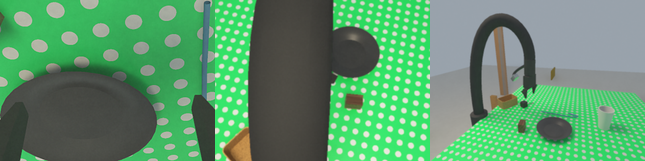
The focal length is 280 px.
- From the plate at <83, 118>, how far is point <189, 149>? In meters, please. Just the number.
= 0.152
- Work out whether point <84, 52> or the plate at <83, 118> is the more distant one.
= plate at <83, 118>
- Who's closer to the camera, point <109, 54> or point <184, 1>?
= point <184, 1>
